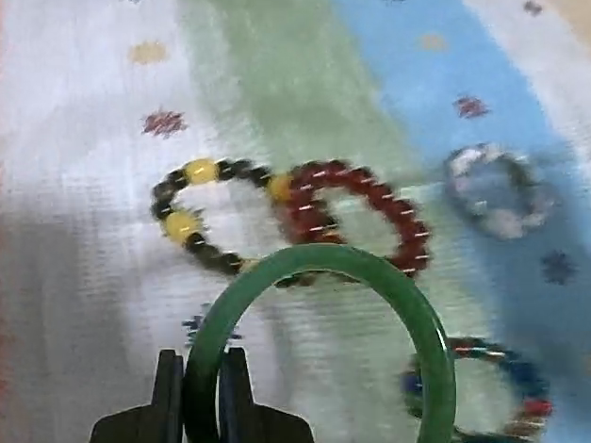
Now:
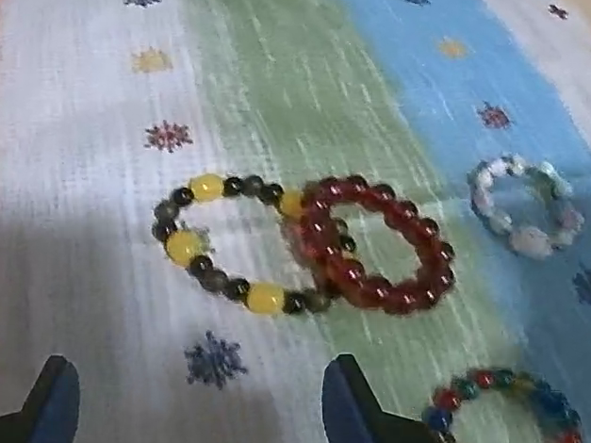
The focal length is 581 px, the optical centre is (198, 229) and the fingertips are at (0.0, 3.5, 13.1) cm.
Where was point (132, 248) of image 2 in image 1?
[132, 227]
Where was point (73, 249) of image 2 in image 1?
[79, 228]
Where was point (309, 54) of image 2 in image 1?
[296, 47]
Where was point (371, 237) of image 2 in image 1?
[353, 217]
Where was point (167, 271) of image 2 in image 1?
[165, 248]
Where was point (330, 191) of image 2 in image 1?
[314, 175]
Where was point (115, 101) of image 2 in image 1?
[114, 90]
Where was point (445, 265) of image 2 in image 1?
[421, 244]
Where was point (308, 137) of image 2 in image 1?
[295, 125]
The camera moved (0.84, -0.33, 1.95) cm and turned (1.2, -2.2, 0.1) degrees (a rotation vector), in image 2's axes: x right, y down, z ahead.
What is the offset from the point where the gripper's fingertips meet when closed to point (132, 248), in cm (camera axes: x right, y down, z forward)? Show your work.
Match in image 1: (132, 227)
Lens distortion: small
Corrected for the turn = (132, 227) rotated by (-1.2, 2.2, -0.1) degrees = (155, 239)
Parallax in x = 155 - 132 = 23 px
Pixels from centre = 155 - 198 = -43 px
Depth = (focal length * move right - pixels from centre * move ahead) / parallax = (581 * 0.84 - (-43) * 1.95) / 23 = (488.04 - (-83.85)) / 23 = 571.89 / 23 = 24.9 cm
Right of the camera = (x - centre x) * depth / focal length = (132 - 198) * 24.9 / 581 = -2.8 cm
Down from the camera = (y - centre y) * depth / focal length = (248 - 229) * 24.9 / 581 = 0.8 cm
Offset = (right, down, depth) - fingertips = (-2.8, 0.8, 24.9) - (0.0, 3.5, 13.1) = (-2.8, -2.7, 11.8) cm
Between the fingers? no
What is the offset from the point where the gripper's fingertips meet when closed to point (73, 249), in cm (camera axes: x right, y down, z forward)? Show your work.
Match in image 1: (79, 228)
Lens distortion: small
Corrected for the turn = (79, 228) rotated by (-1.2, 2.2, -0.1) degrees = (102, 240)
Parallax in x = 102 - 73 = 29 px
Pixels from centre = 102 - 198 = -96 px
Depth = (focal length * move right - pixels from centre * move ahead) / parallax = (581 * 0.84 - (-96) * 1.95) / 29 = (488.04 - (-187.2)) / 29 = 675.24 / 29 = 23.3 cm
Right of the camera = (x - centre x) * depth / focal length = (73 - 198) * 23.3 / 581 = -5.0 cm
Down from the camera = (y - centre y) * depth / focal length = (249 - 229) * 23.3 / 581 = 0.8 cm
Offset = (right, down, depth) - fingertips = (-5.0, 0.8, 23.3) - (0.0, 3.5, 13.1) = (-5.0, -2.7, 10.2) cm
Between the fingers? no
